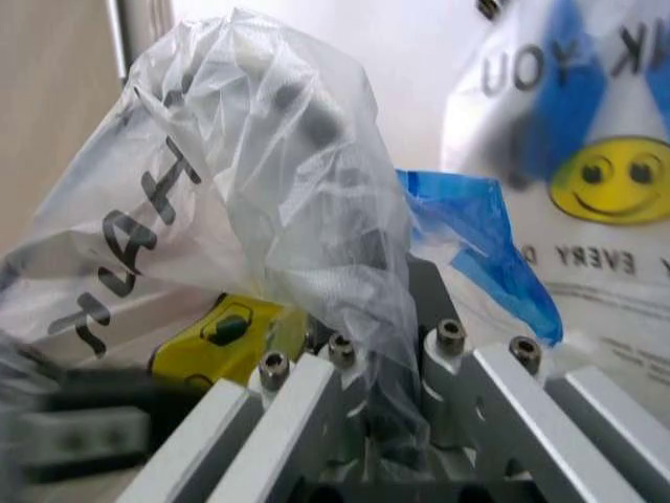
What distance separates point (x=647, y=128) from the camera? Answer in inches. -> approx. 11.3 in
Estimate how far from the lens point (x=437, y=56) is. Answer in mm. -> approx. 396 mm
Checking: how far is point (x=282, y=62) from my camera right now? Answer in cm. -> approx. 11.8 cm
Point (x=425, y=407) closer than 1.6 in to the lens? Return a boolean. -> false
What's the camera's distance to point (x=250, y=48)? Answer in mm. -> approx. 122 mm
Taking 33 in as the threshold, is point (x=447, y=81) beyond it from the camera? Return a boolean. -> false
